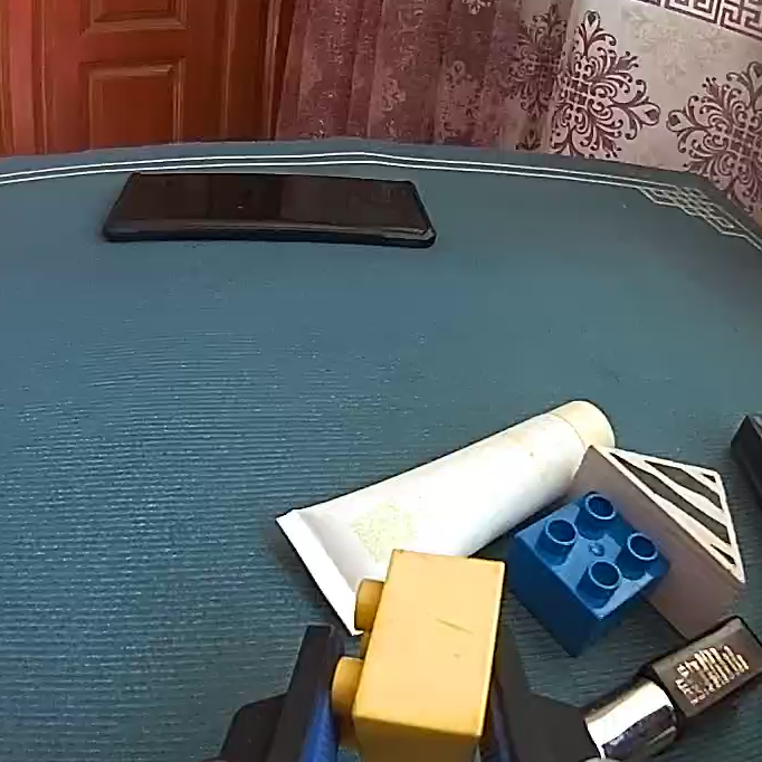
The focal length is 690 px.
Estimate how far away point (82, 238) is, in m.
0.300
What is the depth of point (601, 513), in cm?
18.0
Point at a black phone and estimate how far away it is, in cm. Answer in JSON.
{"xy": [268, 210], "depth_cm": 32.1}
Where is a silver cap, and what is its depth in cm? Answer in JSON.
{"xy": [635, 721], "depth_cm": 13.9}
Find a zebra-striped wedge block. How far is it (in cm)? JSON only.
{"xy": [685, 524], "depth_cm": 16.8}
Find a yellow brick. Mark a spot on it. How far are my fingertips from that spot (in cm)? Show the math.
Where the fingertips would meet: pixel (404, 650), depth ≈ 13.1 cm
Yellow brick: pixel (428, 657), depth ≈ 10.1 cm
Ahead = object depth - fingertip depth = 10.1 - 13.1 = -3.0 cm
Right of the fingertips ≈ 0.4 cm
Down from the fingertips ≈ -0.7 cm
Total distance = √(ahead² + right² + down²) = √((-3.0)² + 0.4² + (-0.7)²) = 3.1 cm
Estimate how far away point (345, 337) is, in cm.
26.1
